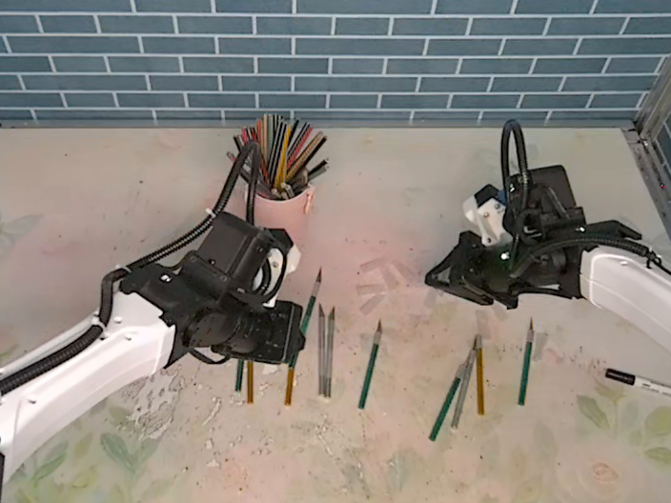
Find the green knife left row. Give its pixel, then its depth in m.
(368, 390), 0.925 m
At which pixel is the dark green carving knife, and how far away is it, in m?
(452, 390), 0.925 m
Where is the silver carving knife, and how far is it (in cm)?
(459, 390), 92.5 cm
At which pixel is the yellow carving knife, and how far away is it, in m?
(477, 345), 0.967 m
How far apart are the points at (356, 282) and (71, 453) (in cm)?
44.6
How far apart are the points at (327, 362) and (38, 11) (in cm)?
69.0
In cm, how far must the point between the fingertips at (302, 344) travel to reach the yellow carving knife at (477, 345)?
27.7
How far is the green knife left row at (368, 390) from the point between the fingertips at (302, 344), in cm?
14.9
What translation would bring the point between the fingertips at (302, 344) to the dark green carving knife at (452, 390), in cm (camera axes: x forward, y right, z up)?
8.9, 19.9, -8.0
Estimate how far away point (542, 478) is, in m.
0.86
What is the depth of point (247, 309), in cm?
72.2
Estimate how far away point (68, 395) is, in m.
0.50
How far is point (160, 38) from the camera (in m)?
1.13
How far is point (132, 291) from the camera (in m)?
0.60
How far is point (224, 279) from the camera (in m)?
0.66
